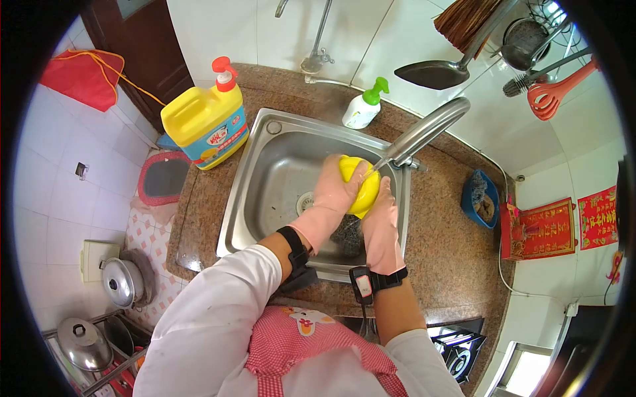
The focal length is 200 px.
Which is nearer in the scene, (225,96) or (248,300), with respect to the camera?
(248,300)

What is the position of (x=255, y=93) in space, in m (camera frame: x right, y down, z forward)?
(-0.191, -0.322, 0.483)

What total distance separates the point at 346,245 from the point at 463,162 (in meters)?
0.527

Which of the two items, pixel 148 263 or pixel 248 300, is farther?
pixel 148 263

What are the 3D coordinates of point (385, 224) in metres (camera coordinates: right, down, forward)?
(0.112, 0.031, 0.350)

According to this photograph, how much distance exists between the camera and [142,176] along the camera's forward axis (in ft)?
3.423

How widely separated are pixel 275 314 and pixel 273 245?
0.105m

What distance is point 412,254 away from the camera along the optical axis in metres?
0.499

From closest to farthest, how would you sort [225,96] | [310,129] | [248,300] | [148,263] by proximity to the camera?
[248,300], [225,96], [310,129], [148,263]

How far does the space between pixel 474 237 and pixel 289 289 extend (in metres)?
0.646

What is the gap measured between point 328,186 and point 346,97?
0.282 metres

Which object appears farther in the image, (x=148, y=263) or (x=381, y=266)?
(x=148, y=263)

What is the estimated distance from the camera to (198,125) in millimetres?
267

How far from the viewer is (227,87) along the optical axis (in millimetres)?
261

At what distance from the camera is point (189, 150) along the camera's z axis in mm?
303

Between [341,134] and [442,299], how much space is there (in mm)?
578

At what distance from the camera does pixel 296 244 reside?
1.015 ft

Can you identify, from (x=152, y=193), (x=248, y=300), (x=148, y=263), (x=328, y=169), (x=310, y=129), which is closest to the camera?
(x=248, y=300)

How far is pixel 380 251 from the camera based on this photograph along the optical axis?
0.340m

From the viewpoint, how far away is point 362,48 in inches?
12.94

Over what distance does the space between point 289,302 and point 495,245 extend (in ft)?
2.615

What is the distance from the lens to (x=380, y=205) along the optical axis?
366 mm

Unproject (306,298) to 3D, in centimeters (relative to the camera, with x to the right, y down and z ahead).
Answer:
(-3.7, 20.5, 42.4)
